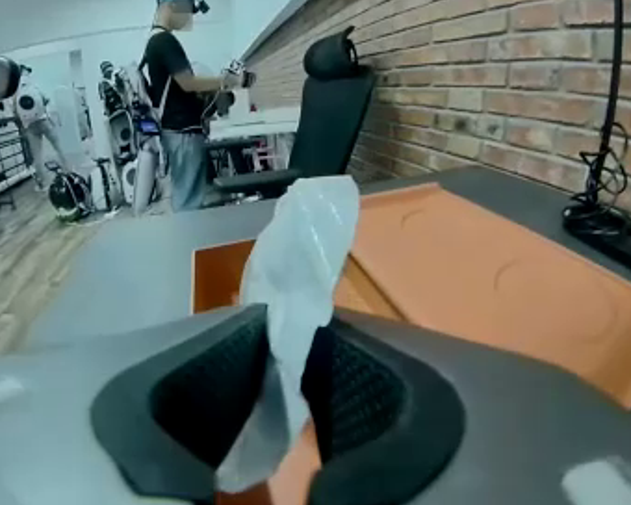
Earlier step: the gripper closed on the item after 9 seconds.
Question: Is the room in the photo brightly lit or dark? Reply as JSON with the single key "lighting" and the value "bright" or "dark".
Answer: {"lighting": "bright"}

Question: Quick check: how far is the tissue @ 309,240 from the spot @ 505,286 (millimetres)? Roughly is fine. Number only.
Answer: 152

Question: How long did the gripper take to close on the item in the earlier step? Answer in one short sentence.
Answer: The gripper closed on the item after 9 seconds.

Question: what is distance of the spot @ 505,286 to the camera
(Unit: millimetres) Roughly is fine. Number only.
Answer: 176

Question: What's the range from the camera to the tissue @ 309,240 (millimetres)? Roughly is fine. Number only.
Answer: 98

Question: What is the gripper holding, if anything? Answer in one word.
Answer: Tissue

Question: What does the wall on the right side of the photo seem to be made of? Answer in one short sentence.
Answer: The wall seems to be made of brick.

